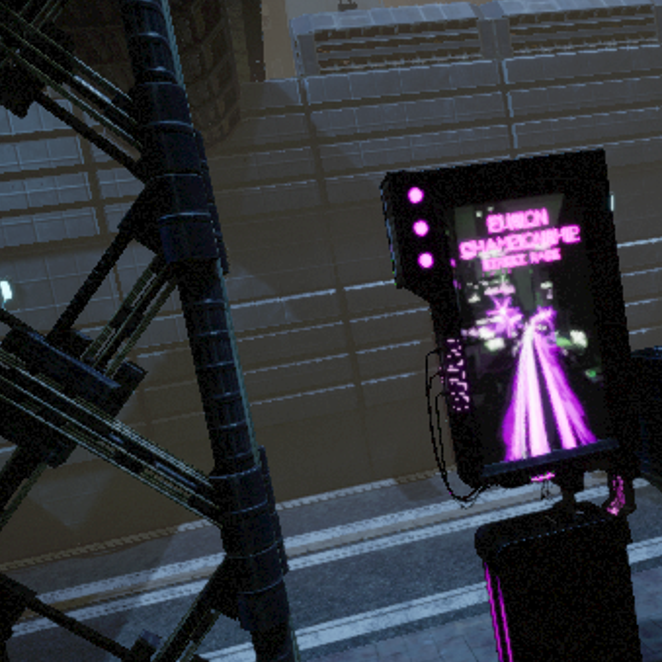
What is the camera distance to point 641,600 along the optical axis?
8416mm

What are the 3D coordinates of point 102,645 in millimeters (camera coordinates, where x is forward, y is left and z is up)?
(6024, 2149, -3028)

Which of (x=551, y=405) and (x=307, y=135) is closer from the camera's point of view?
(x=551, y=405)

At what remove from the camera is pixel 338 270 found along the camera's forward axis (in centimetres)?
1891

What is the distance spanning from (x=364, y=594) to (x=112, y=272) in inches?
466

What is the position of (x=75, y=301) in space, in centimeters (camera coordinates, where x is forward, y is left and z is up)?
(509, 190, 18)

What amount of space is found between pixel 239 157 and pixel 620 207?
39.0 feet

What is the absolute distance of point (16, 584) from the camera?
606 centimetres

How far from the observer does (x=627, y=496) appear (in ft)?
20.7

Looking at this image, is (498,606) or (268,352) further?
(268,352)

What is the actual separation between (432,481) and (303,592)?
697cm

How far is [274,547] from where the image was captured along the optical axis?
512 cm

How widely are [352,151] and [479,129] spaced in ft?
12.9

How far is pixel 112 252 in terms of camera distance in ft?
16.8

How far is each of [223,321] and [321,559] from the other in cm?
924

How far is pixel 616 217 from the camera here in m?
19.6

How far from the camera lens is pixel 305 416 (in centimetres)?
1854

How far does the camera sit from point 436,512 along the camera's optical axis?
48.0 feet

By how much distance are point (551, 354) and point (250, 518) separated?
3467 mm

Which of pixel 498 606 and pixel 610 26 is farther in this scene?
pixel 610 26

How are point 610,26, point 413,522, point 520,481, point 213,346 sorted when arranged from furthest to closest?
point 610,26 → point 413,522 → point 520,481 → point 213,346

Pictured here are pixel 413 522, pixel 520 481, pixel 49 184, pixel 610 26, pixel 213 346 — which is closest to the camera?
pixel 213 346

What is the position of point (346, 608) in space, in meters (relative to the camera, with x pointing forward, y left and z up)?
(10.38, -0.29, -4.80)
